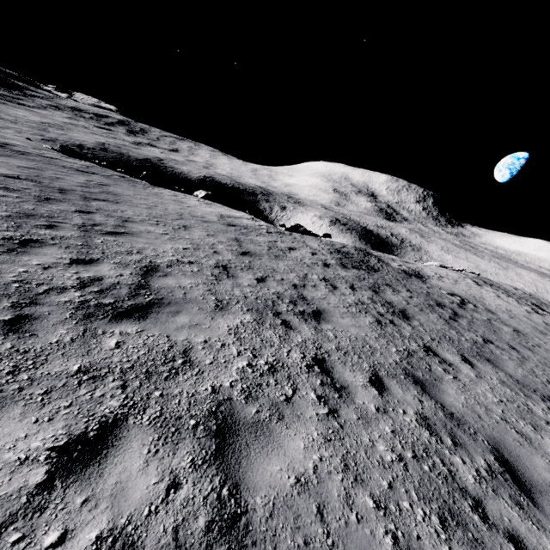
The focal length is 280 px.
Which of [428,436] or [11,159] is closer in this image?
[428,436]

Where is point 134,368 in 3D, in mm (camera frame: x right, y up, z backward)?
(-1616, -1072, -3162)

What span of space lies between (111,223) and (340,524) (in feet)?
28.6

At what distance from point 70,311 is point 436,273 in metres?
23.3

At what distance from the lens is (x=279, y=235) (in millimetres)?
15719

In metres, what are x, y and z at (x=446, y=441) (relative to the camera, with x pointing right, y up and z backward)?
(2.40, -2.33, -3.86)

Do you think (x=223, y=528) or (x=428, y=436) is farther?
(x=428, y=436)

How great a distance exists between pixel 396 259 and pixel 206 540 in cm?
2375

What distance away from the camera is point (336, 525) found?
227cm

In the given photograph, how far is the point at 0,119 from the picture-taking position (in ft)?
243

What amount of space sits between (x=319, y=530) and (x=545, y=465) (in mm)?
4291

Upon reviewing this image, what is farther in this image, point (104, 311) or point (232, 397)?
point (104, 311)

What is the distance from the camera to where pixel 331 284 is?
9930 millimetres

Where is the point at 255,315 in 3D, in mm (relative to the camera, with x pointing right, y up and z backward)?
(-394, -831, -5602)

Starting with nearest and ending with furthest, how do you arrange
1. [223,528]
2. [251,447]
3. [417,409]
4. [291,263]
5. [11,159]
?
[223,528], [251,447], [417,409], [291,263], [11,159]

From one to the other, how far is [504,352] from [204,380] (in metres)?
10.0

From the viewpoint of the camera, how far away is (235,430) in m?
2.81

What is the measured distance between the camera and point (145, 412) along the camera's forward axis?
8.75ft

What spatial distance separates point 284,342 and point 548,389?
7.57 m

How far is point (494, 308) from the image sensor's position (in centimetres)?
1521

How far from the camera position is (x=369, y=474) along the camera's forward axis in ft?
9.37

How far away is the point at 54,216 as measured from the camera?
6.98m

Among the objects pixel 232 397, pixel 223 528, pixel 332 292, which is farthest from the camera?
pixel 332 292
